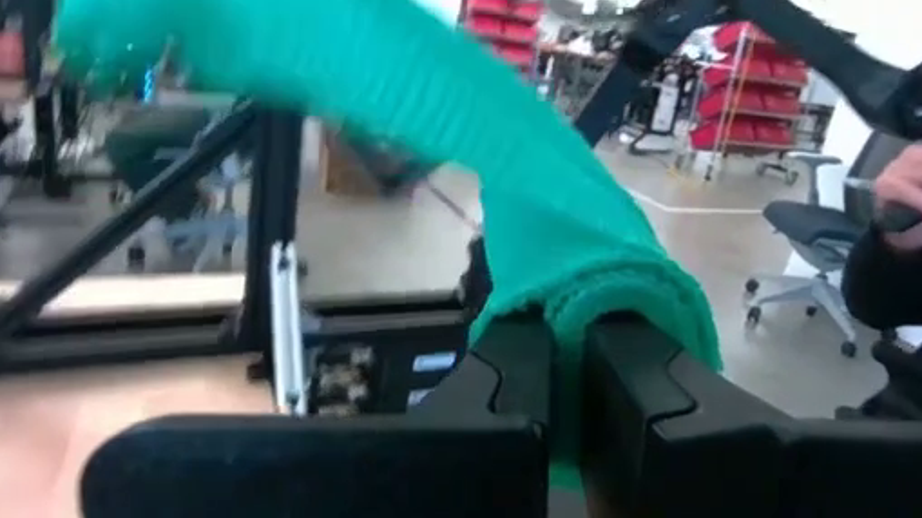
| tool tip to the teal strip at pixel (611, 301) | 25 mm |
